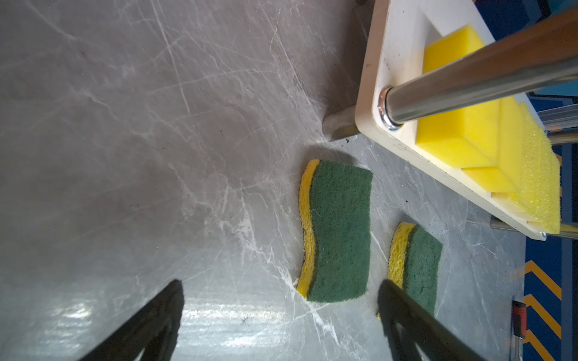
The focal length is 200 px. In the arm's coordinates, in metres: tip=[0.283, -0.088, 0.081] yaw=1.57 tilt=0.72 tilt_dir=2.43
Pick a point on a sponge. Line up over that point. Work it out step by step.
Sponge: at (336, 184)
Spot straight below the gripper: (233, 252)
Error right in the image ~ 0.083 m
Error up in the image ~ 0.049 m
Image right, in the arm's axes = (cos(yaw), sin(yaw)) = (cos(1.57), sin(1.57)) = (0.001, 1.000)
Image up, in the arm's axes = (-sin(yaw), cos(yaw)) = (-1.000, 0.001)
Move = error right * image right + error up * image up = 0.083 * (0.001, 1.000) + 0.049 * (-1.000, 0.001) = (-0.049, 0.083) m
Goal = tip + move = (0.283, -0.088) + (-0.049, 0.083) = (0.234, -0.005) m
Distance to move = sqrt((-0.049)**2 + 0.083**2) = 0.096 m
Already lined up (within 0.02 m)? 0.096 >= 0.02, so no
